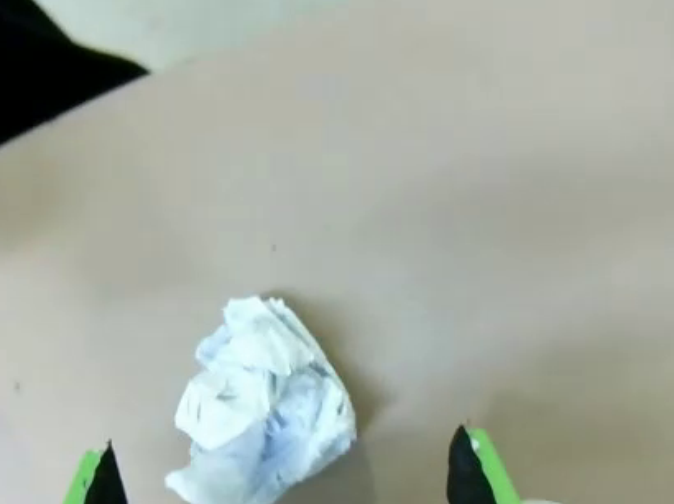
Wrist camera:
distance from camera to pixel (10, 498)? 8.0 inches
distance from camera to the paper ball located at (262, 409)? 6.0 inches
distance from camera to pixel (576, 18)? 6.6 inches
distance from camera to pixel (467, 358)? 6.6 inches
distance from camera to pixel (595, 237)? 6.4 inches
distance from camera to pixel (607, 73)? 6.5 inches
